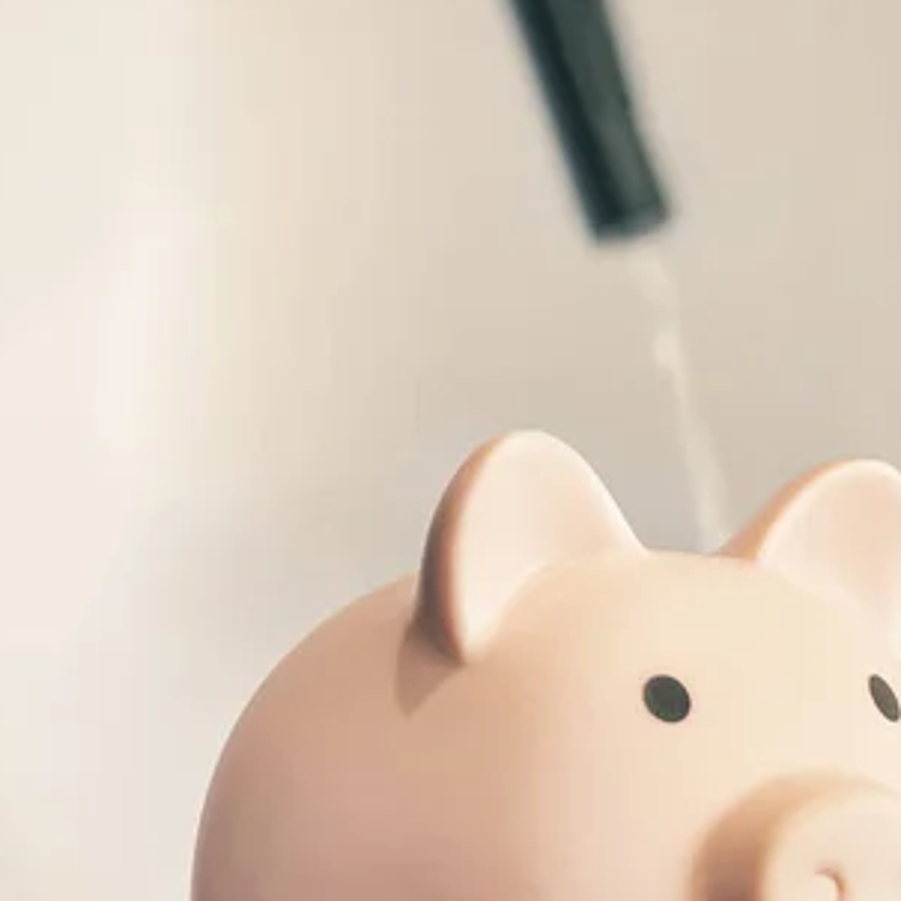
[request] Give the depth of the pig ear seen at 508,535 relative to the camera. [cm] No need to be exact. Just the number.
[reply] 78
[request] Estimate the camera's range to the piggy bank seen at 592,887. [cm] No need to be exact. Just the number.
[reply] 74
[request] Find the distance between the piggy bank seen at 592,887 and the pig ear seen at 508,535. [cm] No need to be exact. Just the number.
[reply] 7
